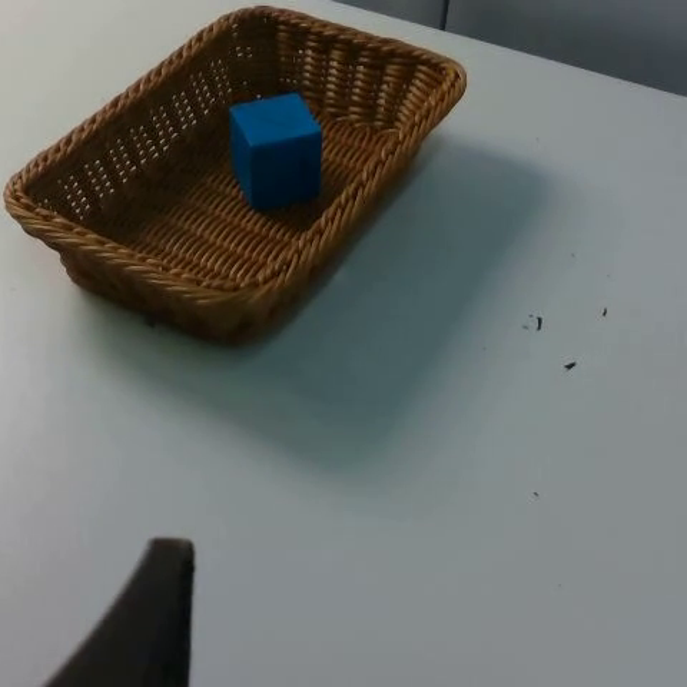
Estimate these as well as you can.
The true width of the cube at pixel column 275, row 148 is 2.4 inches.
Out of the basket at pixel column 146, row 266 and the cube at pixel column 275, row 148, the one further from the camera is the cube.
